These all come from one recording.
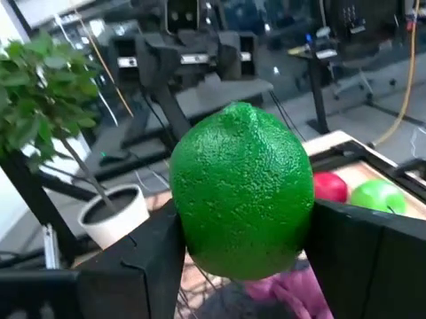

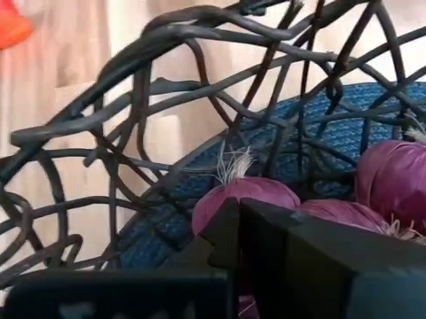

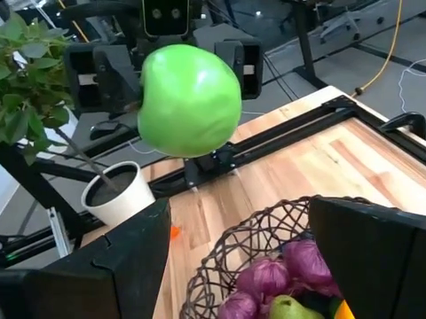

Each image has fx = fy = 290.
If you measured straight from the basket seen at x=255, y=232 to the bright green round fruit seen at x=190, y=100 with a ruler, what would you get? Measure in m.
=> Roughly 0.287 metres.
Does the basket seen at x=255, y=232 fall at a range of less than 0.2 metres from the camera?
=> Nope.
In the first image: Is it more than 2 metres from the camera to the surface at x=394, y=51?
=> Yep.
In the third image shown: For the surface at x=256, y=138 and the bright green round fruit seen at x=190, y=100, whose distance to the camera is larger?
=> I think the surface at x=256, y=138.
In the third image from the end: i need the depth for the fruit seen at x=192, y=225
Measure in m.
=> 0.088 metres or so.
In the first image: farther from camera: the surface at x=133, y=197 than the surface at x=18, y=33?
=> Nope.
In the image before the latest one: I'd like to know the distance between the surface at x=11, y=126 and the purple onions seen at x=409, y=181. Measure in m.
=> Somewhere around 0.235 metres.
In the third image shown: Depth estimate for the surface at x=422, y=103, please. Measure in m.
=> Maybe 1.994 metres.
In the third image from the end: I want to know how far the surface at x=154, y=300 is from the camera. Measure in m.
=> Somewhere near 0.062 metres.
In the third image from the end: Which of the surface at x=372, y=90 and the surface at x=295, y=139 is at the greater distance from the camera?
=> I think the surface at x=372, y=90.
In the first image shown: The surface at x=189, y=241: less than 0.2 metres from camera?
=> Yep.
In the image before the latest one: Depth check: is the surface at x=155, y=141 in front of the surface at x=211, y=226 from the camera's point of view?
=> Nope.
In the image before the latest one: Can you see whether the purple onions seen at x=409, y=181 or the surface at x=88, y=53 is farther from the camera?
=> I'd go with the surface at x=88, y=53.
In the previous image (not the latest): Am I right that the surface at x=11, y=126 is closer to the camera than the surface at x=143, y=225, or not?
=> Nope.
